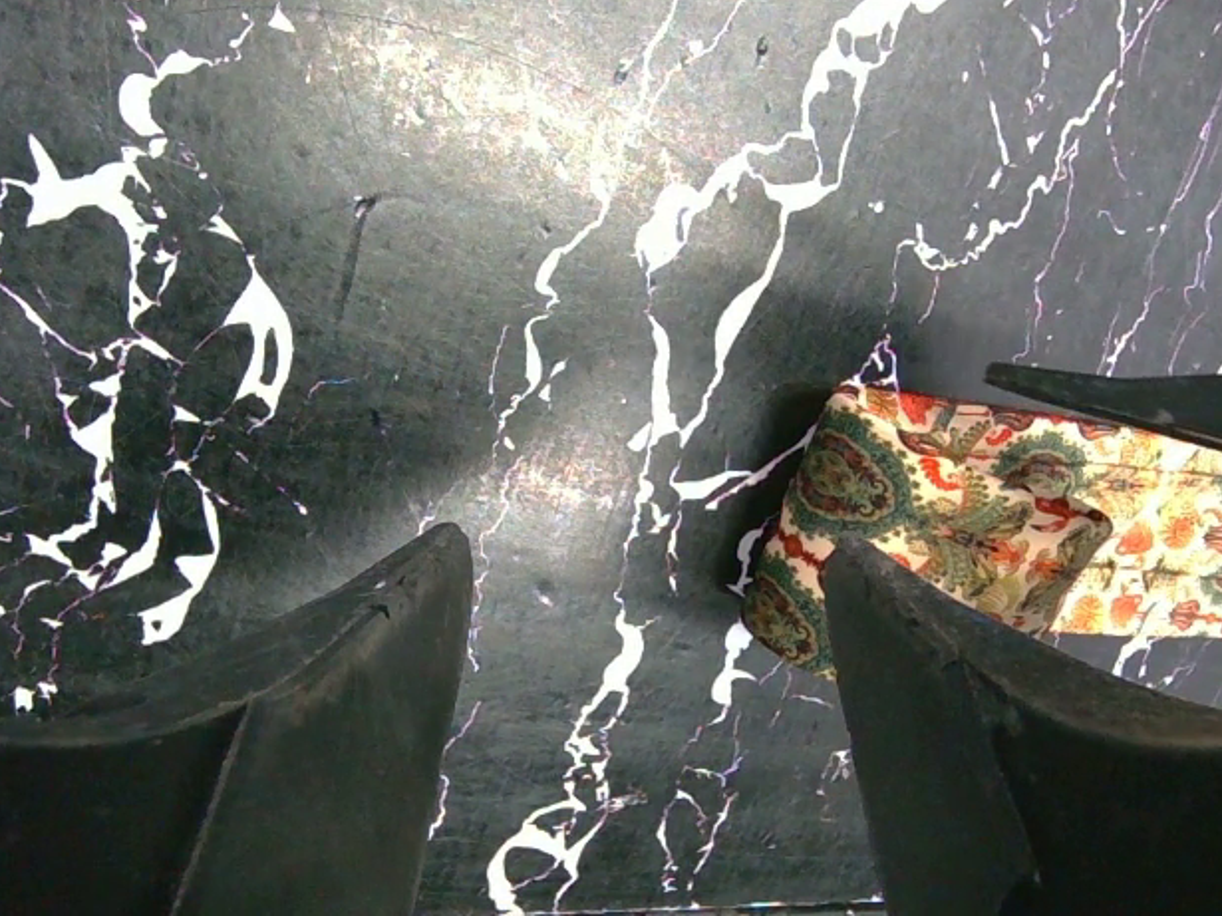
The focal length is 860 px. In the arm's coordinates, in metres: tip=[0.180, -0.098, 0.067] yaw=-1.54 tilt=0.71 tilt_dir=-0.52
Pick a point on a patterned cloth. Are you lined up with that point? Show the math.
Patterned cloth: at (1085, 527)
Where the gripper would land if lowered vertically: (548, 461)
Offset right in the picture ≈ 0.116 m
Offset up in the picture ≈ -0.016 m
Picture right, in the arm's axes = (cos(yaw), sin(yaw)) = (cos(-1.54), sin(-1.54)) = (0.031, -1.000)
Picture up, in the arm's axes = (-sin(yaw), cos(yaw)) = (1.000, 0.031)
Move = offset right × picture right + offset up × picture up = 0.116 × (0.031, -1.000) + (-0.016) × (1.000, 0.031) = (-0.012, -0.116) m
New position = tip + move = (0.180, -0.098) + (-0.012, -0.116) = (0.168, -0.214) m
Distance to move = √((-0.012)² + (-0.116)²) = 0.117 m
Lined up (within 0.02 m)? 0.117 ≥ 0.02, so no
